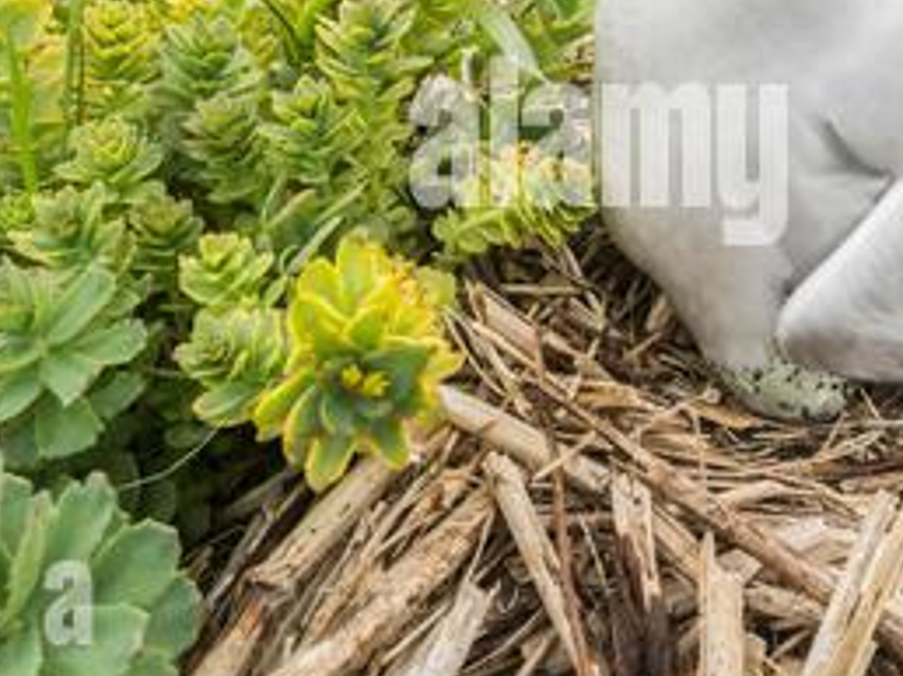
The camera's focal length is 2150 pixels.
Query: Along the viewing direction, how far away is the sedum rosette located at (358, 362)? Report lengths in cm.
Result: 35.2cm.
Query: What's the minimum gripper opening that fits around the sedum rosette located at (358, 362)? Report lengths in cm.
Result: 2.6cm.
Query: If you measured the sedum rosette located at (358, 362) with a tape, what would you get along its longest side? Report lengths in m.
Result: 0.039m.
